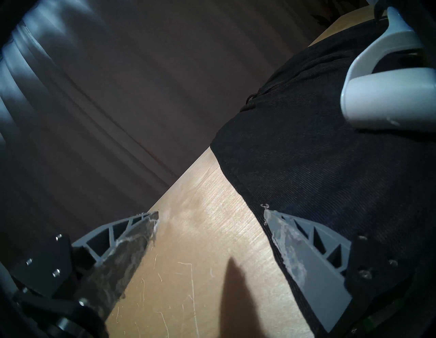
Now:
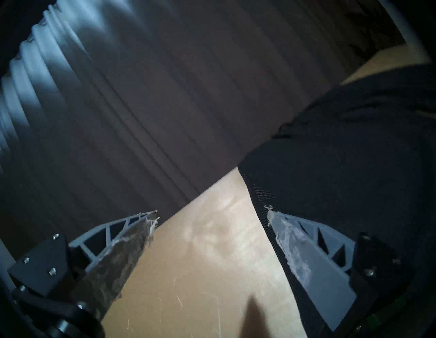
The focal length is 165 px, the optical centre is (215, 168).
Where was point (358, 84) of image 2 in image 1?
[316, 47]
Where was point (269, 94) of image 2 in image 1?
[238, 73]
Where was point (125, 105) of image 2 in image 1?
[94, 104]
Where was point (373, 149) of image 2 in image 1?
[328, 99]
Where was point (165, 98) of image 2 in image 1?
[133, 90]
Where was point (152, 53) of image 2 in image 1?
[114, 48]
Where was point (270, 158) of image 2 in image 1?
[237, 130]
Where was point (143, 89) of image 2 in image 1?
[109, 84]
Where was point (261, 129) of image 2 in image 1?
[235, 109]
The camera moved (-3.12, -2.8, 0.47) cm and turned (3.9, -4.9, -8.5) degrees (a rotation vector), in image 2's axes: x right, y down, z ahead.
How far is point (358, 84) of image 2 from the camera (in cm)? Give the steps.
In image 1: (316, 47)
Lens distortion: too large to triangulate
Depth ~ 33.9 cm
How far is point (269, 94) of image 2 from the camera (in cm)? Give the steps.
In image 1: (238, 73)
Lens distortion: small
Without the rotation = (238, 73) rotated by (-3.9, 4.9, 8.5) degrees = (264, 91)
Disparity in x = 264 - 269 = -5 px, too small to triangulate
Depth ~ 106.8 cm
